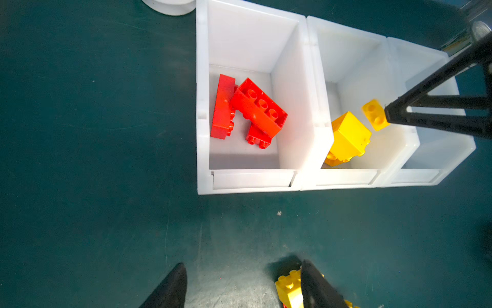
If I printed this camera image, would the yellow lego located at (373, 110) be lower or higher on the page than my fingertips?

Higher.

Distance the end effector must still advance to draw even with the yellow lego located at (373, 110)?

Approximately 12.1cm.

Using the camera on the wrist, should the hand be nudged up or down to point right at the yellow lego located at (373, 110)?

Up.

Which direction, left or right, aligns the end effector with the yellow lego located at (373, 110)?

Right.

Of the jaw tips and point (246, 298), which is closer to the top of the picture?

The jaw tips.

